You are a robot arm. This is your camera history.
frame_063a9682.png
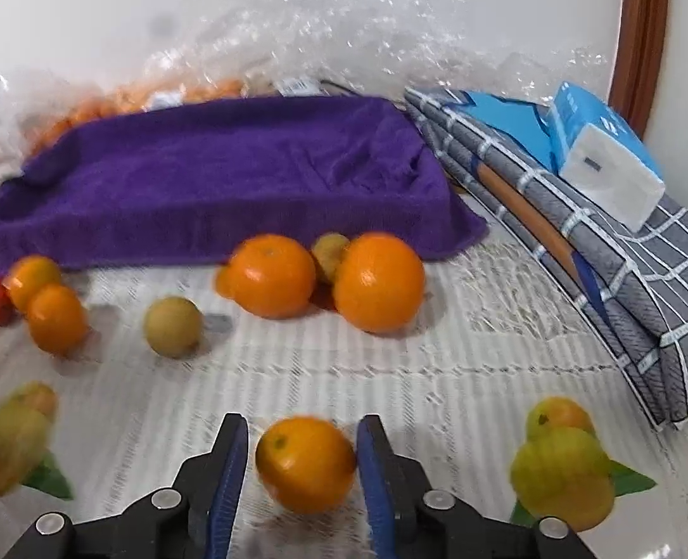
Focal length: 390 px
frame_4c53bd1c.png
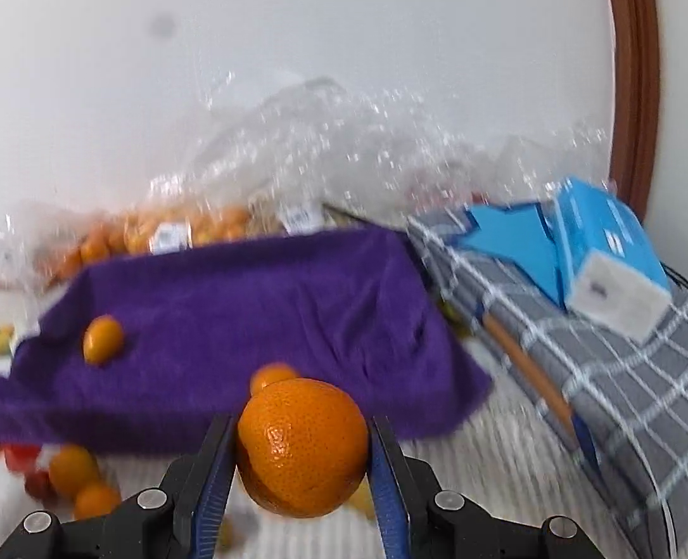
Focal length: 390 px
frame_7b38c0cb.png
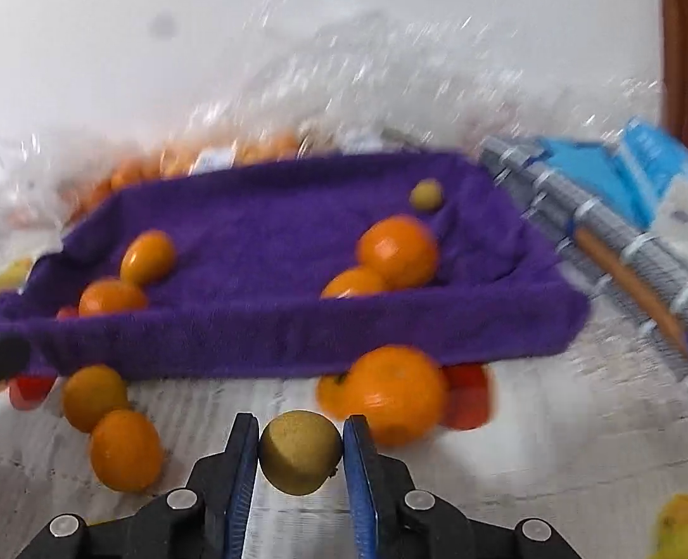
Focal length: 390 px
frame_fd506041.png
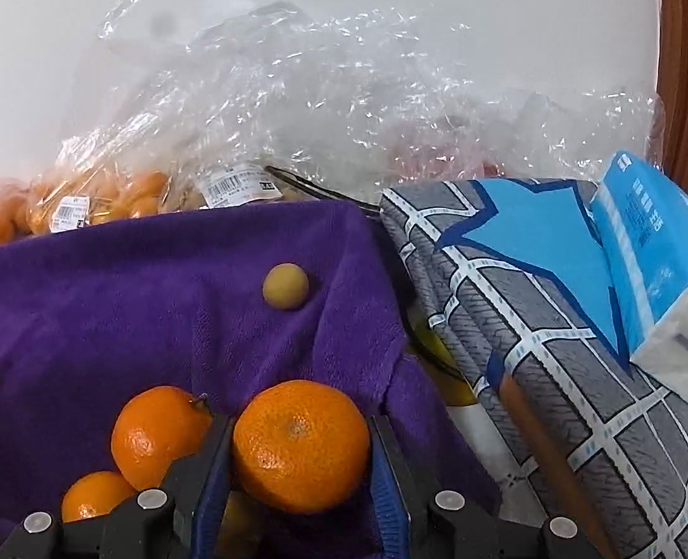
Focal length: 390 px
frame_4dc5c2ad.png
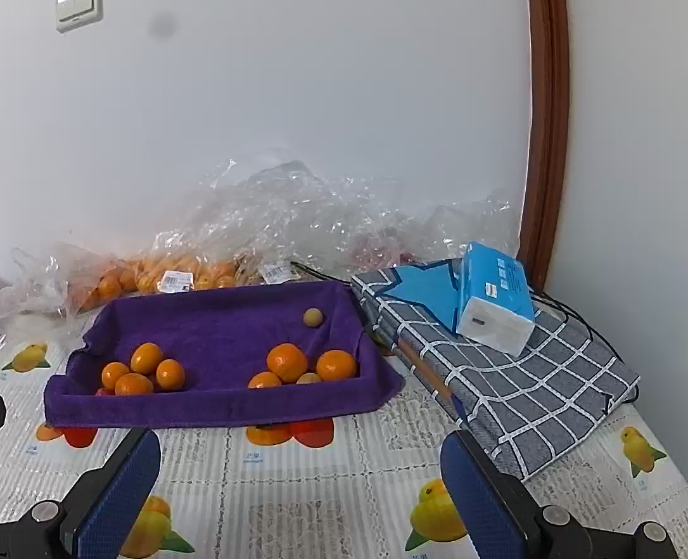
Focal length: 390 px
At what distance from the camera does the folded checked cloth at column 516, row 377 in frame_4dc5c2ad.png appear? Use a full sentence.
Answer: The scene depth at the folded checked cloth at column 516, row 377 in frame_4dc5c2ad.png is 393 millimeters.
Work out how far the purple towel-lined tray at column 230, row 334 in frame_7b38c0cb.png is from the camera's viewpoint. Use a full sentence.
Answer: The distance between the lens and the purple towel-lined tray at column 230, row 334 in frame_7b38c0cb.png is 169 millimeters.
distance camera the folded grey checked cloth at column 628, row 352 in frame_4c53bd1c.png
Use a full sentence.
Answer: From where the picture was taken, the folded grey checked cloth at column 628, row 352 in frame_4c53bd1c.png is about 240 millimeters away.
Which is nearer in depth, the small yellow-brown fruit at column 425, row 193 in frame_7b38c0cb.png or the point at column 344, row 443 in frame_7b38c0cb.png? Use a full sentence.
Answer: Between the small yellow-brown fruit at column 425, row 193 in frame_7b38c0cb.png and the point at column 344, row 443 in frame_7b38c0cb.png, the one more in the foreground is the point at column 344, row 443 in frame_7b38c0cb.png.
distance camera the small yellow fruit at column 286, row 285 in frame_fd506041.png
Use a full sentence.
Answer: The small yellow fruit at column 286, row 285 in frame_fd506041.png appears at a camera distance of 200 millimeters.
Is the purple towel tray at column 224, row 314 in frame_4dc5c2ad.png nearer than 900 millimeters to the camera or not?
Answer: yes
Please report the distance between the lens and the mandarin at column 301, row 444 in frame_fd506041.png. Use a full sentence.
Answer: The mandarin at column 301, row 444 in frame_fd506041.png has a depth from the camera of 93 millimeters.
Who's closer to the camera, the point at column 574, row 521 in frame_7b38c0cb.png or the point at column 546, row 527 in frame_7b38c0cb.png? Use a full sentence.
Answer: Of the point at column 574, row 521 in frame_7b38c0cb.png and the point at column 546, row 527 in frame_7b38c0cb.png, the one in front from the camera's view is the point at column 546, row 527 in frame_7b38c0cb.png.
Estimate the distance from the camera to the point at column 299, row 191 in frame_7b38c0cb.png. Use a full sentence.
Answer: The point at column 299, row 191 in frame_7b38c0cb.png is at a depth of 339 millimeters.
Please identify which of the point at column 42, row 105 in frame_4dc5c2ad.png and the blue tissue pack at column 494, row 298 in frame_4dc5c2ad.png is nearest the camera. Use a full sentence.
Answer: Looking at the point at column 42, row 105 in frame_4dc5c2ad.png and the blue tissue pack at column 494, row 298 in frame_4dc5c2ad.png, what sits nearer the lens is the blue tissue pack at column 494, row 298 in frame_4dc5c2ad.png.
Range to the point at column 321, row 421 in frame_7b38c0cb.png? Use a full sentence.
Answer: The range from the camera to the point at column 321, row 421 in frame_7b38c0cb.png is 115 millimeters.
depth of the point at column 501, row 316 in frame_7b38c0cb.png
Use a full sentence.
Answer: The distance between the lens and the point at column 501, row 316 in frame_7b38c0cb.png is 168 millimeters.
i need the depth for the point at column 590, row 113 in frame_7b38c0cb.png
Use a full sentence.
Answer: Looking through the camera, the point at column 590, row 113 in frame_7b38c0cb.png is about 403 millimeters away.
